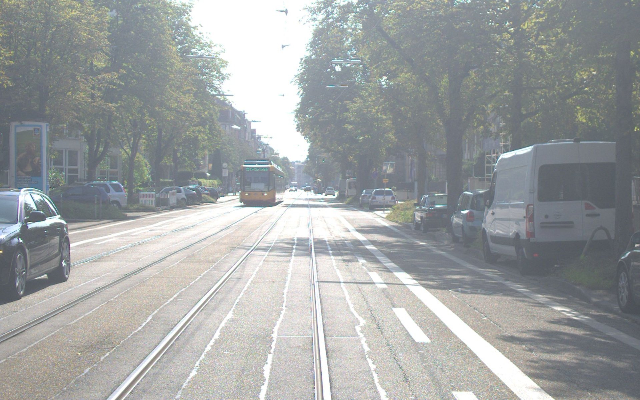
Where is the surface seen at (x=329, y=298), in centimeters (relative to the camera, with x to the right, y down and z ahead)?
(16, 138, 1546)

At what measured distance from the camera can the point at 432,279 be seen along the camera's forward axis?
1911 centimetres

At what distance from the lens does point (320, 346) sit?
35.4ft

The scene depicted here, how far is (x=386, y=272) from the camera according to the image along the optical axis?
20.4 meters

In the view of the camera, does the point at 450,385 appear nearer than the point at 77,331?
Yes

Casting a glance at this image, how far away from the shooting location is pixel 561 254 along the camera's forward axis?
20.8 meters

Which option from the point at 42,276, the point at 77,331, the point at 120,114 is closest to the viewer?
the point at 77,331

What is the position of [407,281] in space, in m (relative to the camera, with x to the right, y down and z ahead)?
(1.42, 1.36, 18.19)

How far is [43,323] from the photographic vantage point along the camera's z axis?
12.5 meters

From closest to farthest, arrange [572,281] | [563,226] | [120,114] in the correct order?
1. [572,281]
2. [563,226]
3. [120,114]

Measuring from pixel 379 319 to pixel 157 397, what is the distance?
200 inches

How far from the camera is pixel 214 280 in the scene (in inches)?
703

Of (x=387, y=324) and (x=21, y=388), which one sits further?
(x=387, y=324)

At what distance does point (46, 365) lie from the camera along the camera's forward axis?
937cm

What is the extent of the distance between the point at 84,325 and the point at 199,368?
3239mm

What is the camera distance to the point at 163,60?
2388 inches

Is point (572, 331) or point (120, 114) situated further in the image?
point (120, 114)

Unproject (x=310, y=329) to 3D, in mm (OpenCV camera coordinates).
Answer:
(-76, 1391, 11938)

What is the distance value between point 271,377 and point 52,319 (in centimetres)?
477

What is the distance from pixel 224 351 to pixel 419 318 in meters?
3.56

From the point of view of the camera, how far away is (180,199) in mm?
74639

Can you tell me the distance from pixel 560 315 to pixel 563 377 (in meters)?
4.92

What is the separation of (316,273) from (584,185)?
5292 millimetres
